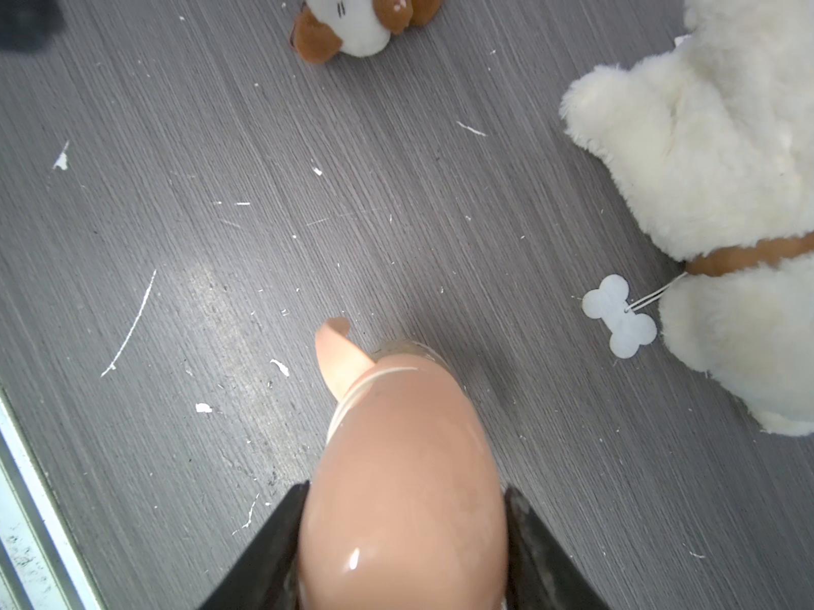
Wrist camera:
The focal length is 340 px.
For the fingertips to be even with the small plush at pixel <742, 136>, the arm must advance 12.7 cm.
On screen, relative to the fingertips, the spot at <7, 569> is lower.
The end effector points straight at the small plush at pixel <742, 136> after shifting 16.1 cm to the right and 8.3 cm up.
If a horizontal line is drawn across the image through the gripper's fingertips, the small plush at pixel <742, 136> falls above it.
